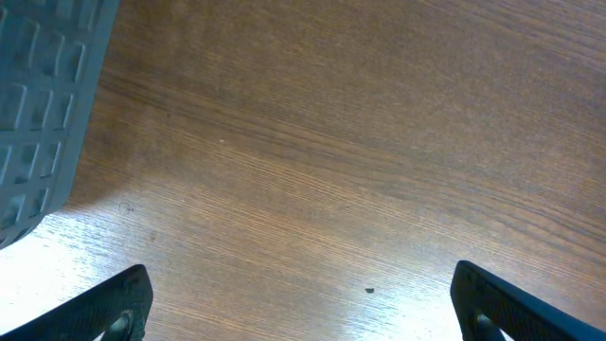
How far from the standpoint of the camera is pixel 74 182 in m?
0.276

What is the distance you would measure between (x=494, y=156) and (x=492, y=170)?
1.3 cm

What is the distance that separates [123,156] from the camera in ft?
0.902

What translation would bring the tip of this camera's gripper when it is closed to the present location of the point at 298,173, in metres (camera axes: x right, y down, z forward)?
(-0.004, -0.031, 0.186)

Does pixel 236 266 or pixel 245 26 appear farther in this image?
pixel 236 266

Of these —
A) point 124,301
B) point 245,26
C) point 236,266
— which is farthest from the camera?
point 236,266

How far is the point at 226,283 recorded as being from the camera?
0.950 ft

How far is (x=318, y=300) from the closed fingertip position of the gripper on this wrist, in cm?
21.9

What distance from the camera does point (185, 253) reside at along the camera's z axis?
11.24 inches

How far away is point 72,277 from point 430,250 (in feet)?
1.109

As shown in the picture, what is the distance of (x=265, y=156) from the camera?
27.9 centimetres

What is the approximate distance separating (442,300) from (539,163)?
6.30 inches

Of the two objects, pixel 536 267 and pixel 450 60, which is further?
pixel 536 267

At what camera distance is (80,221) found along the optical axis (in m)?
0.279

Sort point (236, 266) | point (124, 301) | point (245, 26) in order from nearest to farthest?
point (124, 301) → point (245, 26) → point (236, 266)

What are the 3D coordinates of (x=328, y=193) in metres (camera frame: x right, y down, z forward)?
(0.022, 0.021, 0.284)

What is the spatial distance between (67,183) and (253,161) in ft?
0.531

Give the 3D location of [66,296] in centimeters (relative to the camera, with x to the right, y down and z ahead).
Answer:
(-22.3, 11.8, 28.6)

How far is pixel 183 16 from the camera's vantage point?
0.266m

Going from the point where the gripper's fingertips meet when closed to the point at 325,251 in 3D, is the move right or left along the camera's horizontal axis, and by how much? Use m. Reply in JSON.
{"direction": "right", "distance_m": 0.021}

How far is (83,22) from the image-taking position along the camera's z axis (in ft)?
0.706

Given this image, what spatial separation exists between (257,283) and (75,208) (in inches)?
7.09

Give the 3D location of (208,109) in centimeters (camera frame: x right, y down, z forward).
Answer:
(-8.5, -5.5, 27.3)

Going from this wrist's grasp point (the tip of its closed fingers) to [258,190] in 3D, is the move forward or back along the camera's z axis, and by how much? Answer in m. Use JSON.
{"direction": "forward", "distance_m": 0.187}

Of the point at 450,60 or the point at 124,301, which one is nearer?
the point at 124,301

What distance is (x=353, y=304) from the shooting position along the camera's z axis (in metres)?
0.295

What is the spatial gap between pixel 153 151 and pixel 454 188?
0.278m
